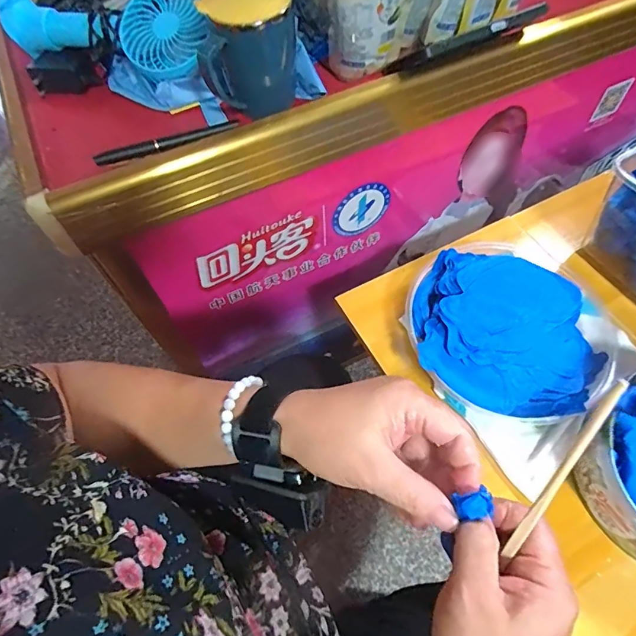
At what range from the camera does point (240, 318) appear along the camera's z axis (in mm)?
667

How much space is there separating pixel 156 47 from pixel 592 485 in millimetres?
621

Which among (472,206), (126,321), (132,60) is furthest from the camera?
(126,321)

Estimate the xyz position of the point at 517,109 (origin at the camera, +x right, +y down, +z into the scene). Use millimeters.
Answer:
(265, -275, 577)

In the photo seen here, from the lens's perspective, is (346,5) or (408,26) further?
(408,26)

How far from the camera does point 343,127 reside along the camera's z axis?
0.455 m

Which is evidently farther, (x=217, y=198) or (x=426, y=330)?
(x=426, y=330)

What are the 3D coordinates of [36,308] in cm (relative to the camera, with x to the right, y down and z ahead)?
(-72.4, -2.5, 111.7)

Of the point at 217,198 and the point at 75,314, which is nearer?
the point at 217,198

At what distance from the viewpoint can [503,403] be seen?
488 mm

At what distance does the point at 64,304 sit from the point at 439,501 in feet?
3.747

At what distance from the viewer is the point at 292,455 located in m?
0.270

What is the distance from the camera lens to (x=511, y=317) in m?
0.496

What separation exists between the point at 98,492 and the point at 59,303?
3.423 feet

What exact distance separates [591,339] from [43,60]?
2.295 feet

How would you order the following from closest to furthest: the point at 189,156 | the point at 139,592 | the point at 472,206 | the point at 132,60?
the point at 139,592
the point at 189,156
the point at 132,60
the point at 472,206

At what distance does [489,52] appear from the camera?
0.469 metres

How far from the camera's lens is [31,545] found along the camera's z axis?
193 millimetres

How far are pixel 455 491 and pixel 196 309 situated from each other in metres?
0.441

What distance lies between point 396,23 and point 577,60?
256 millimetres

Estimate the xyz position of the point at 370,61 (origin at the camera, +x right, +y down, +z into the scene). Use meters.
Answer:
(0.056, -0.274, 0.466)

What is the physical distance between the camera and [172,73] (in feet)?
1.453

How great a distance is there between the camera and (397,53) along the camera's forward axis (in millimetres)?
481
